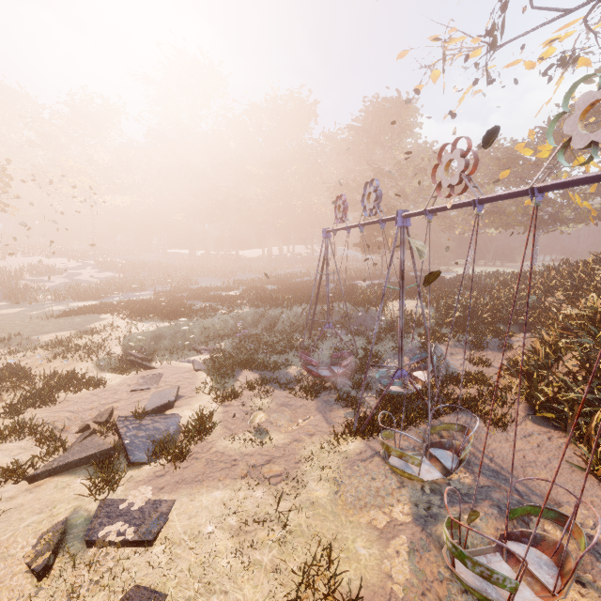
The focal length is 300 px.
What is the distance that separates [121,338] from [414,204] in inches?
1907

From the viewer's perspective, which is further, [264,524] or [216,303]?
[216,303]

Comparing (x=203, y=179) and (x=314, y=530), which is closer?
(x=314, y=530)

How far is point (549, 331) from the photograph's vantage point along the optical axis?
12719 mm

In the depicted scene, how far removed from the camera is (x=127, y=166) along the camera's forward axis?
52281mm

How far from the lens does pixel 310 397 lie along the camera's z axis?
1140 centimetres

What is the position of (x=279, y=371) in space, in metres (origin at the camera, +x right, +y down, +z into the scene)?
(-0.94, 3.16, 13.41)

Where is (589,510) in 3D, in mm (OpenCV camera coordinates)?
(5773, 4196, 6008)

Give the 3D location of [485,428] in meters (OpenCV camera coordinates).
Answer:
(5.42, 3.76, 8.82)

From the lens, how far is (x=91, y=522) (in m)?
6.07

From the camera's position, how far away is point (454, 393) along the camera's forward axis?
10414 millimetres

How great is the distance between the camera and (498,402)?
10.0m

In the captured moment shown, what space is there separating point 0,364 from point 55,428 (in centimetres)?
871

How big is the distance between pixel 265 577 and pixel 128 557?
2.53 m

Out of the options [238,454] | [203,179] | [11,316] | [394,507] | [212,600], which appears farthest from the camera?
[203,179]

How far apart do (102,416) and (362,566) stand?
904cm

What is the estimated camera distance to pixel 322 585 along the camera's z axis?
484 centimetres

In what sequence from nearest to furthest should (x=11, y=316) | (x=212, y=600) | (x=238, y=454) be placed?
1. (x=212, y=600)
2. (x=238, y=454)
3. (x=11, y=316)

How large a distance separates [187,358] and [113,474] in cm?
832

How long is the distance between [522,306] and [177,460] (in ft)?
69.3

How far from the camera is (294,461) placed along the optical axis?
7684 millimetres

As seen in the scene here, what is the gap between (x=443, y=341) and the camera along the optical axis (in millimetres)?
15492

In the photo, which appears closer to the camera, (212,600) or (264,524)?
(212,600)
